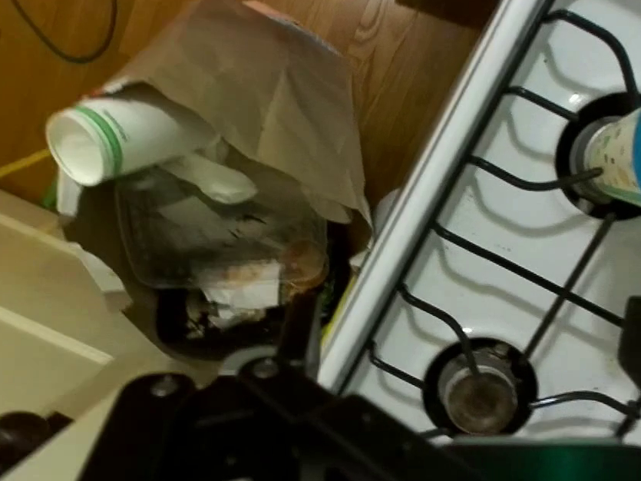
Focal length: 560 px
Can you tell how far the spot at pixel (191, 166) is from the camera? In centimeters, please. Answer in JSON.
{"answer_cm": 57.2}
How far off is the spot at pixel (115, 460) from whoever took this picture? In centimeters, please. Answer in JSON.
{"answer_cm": 9.0}
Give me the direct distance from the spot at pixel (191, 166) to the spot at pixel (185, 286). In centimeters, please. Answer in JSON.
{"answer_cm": 17.4}
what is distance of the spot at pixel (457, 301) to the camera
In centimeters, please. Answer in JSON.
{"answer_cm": 47.4}
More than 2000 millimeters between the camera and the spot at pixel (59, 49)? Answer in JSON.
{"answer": false}
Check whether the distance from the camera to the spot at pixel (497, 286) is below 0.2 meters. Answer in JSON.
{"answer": false}
